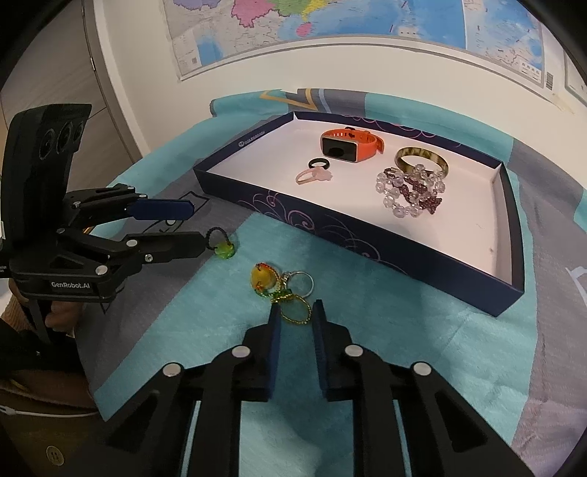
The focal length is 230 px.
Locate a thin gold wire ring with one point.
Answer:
(294,314)

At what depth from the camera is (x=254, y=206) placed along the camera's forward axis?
0.190 metres

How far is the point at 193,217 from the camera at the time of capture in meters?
0.210

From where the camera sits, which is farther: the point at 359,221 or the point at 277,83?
the point at 277,83

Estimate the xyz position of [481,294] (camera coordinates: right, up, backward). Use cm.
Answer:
(11.1, -2.4, -9.7)

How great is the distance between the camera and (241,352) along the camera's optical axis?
0.246 feet

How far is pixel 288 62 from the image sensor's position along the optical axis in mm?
332

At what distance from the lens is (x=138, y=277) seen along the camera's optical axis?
0.555 ft

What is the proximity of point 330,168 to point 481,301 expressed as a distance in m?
0.186

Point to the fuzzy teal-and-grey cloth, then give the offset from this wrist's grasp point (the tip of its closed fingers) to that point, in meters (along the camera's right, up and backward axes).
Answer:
(206,330), offset (-0.059, -0.013, -0.003)

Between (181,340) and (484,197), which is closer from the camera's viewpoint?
(181,340)

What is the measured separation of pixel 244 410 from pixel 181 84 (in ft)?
2.857

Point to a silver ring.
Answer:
(299, 281)

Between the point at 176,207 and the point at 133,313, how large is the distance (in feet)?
0.320

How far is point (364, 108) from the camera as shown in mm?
311

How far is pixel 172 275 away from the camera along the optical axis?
0.165 meters

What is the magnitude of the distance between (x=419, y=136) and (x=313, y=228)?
19.0 cm

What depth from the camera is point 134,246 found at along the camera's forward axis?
0.103 m

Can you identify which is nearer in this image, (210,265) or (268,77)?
(210,265)

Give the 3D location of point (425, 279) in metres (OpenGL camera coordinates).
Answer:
(0.082, -0.016, -0.124)

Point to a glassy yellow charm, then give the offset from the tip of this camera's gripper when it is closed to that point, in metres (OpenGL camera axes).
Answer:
(261, 279), offset (-0.022, 0.020, -0.010)
